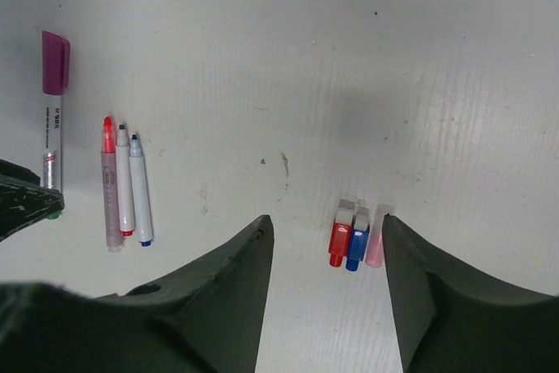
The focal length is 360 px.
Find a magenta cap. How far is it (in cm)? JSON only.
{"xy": [54, 44], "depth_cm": 24.1}
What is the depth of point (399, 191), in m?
0.241
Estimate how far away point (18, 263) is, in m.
0.305
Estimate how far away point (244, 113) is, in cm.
24.2
